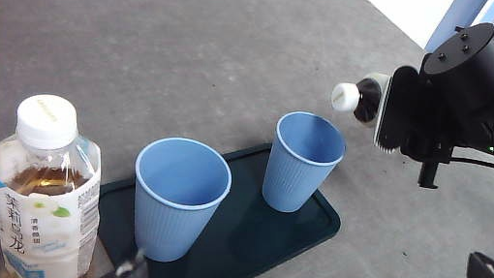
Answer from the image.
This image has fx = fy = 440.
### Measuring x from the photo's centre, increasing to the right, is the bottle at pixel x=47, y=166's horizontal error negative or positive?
Negative.

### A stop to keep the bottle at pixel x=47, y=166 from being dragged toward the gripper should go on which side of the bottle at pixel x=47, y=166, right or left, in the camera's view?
Right.

